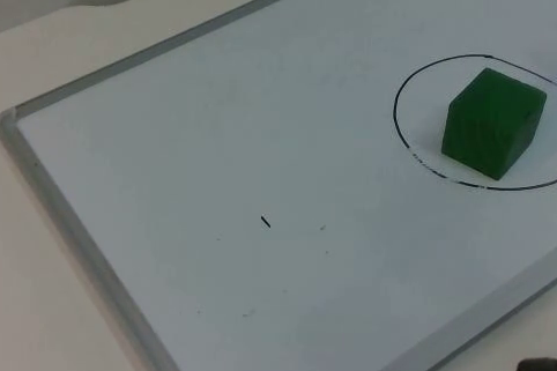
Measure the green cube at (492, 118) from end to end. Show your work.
Physical size ~ 6.8 cm
Edges: (469, 166), (513, 78)
Size in the image = sqrt((513 - 469)**2 + (166 - 78)**2) = 98 px
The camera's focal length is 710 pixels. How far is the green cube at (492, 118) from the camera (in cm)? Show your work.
Depth = focal length * physical size / size in the image = 710 * 6.8 / 98 = 49.3 cm
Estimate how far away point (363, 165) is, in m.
0.53
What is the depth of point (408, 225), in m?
0.49
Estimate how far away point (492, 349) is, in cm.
42.9
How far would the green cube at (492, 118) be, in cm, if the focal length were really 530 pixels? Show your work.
Depth = focal length * physical size / size in the image = 530 * 6.8 / 98 = 36.8 cm
